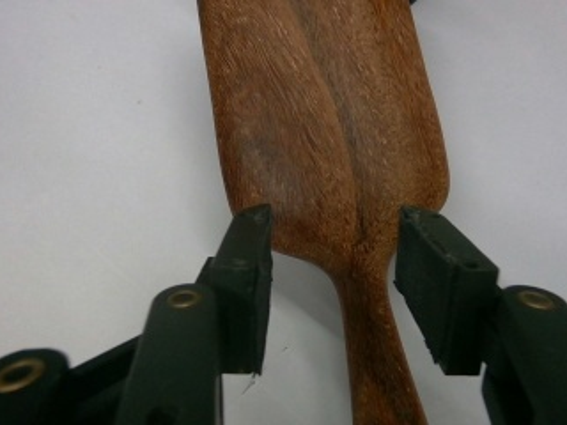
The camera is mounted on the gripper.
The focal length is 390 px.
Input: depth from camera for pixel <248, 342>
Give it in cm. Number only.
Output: 7.3
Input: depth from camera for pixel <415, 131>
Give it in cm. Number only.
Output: 13.2
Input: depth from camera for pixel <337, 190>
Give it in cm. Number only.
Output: 12.5
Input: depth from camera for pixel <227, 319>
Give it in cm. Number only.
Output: 7.3
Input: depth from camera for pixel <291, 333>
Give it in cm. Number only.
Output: 15.0
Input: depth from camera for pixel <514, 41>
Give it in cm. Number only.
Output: 19.0
